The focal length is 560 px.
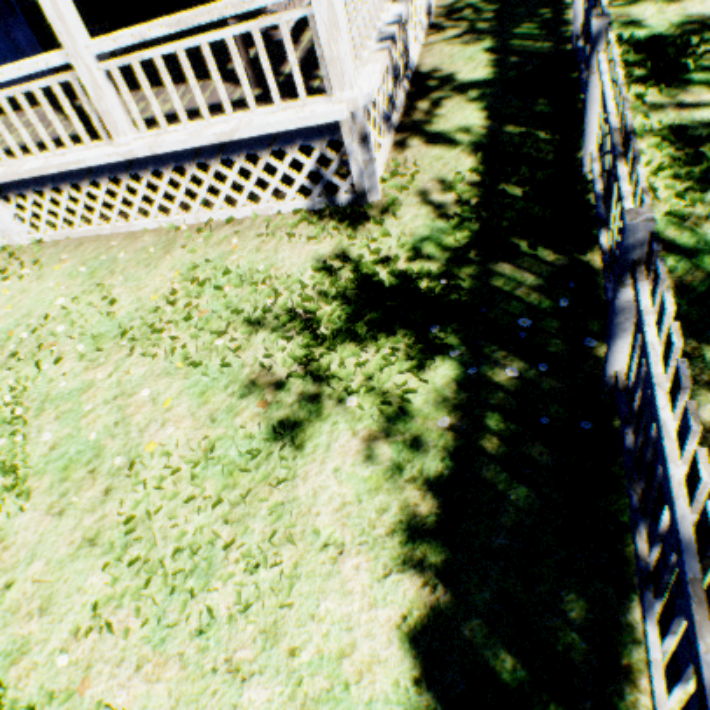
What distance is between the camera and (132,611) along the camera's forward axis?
3.32 meters

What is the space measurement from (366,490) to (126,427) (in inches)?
84.3

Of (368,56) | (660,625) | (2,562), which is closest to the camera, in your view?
(660,625)

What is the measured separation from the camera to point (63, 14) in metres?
4.88

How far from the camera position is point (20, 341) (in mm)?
5659

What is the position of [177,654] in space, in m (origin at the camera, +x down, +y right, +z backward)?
(1.73, -1.03, -3.09)

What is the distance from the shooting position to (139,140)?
5809mm

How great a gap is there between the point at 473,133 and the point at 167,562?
536 cm

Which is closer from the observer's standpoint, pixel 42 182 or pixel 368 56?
pixel 368 56

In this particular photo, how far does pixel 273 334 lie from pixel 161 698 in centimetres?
275

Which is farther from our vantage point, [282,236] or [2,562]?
[282,236]

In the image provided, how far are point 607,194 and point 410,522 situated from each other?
107 inches

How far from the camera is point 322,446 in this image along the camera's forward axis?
3902 millimetres

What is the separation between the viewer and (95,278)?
6.19 m

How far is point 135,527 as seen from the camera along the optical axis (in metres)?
3.74

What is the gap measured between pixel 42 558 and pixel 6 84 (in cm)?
988

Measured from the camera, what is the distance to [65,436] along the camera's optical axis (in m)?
4.51

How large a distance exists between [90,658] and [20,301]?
15.2ft

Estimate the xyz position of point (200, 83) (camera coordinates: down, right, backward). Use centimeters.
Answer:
(-342, -198, -688)

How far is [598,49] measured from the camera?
4556 millimetres

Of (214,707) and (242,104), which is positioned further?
(242,104)

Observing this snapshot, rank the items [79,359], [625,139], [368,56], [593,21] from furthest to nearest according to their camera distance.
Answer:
[368,56]
[79,359]
[593,21]
[625,139]

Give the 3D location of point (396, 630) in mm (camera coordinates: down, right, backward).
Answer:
(1455, 196, -2991)
